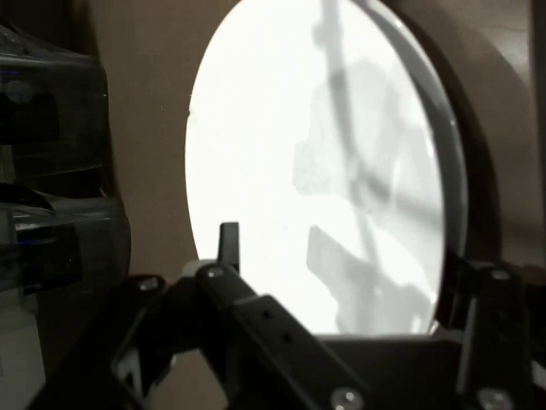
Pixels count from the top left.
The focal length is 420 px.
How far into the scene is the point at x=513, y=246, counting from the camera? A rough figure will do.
6 inches
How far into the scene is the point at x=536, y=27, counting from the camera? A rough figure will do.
5 inches
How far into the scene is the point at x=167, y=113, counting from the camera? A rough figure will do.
15 inches
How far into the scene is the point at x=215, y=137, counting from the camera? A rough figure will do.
10 inches
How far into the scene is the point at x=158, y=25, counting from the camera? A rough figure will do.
14 inches
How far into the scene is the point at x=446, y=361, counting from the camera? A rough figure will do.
4 inches
